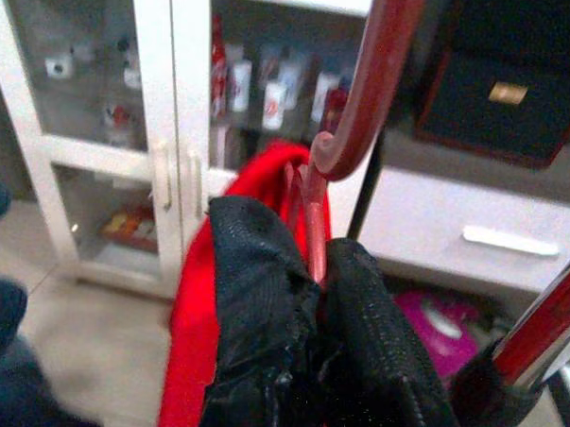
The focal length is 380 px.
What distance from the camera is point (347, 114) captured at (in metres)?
0.07

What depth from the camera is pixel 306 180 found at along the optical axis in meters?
0.10

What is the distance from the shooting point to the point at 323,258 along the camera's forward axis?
0.09m

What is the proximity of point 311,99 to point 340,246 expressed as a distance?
26.66 inches

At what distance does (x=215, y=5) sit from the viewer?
589 millimetres

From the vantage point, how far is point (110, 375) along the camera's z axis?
861 millimetres

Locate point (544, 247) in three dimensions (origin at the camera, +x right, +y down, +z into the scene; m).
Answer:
(0.515, 0.069, 0.762)

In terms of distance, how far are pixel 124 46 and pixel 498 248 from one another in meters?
0.87

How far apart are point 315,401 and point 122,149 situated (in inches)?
31.84

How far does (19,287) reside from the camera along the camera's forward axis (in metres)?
0.22

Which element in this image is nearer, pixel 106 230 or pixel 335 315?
pixel 335 315

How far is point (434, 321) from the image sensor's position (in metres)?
0.92

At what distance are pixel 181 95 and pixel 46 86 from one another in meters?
0.31

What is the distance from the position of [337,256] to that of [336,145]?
1.07 inches

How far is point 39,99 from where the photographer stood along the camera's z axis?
30.09 inches

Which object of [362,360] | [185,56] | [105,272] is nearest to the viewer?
[362,360]

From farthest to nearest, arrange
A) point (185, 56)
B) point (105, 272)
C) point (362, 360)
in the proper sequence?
point (105, 272), point (185, 56), point (362, 360)

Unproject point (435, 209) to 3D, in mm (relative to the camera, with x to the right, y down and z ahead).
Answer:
(291, -8, 744)

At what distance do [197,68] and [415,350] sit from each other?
2.213 ft

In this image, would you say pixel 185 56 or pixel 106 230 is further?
pixel 106 230

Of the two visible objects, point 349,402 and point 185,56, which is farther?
point 185,56

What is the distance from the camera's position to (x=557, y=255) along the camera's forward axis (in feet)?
2.53

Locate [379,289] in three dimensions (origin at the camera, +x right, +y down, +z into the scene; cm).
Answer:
(1.8, 1.5, 7.5)
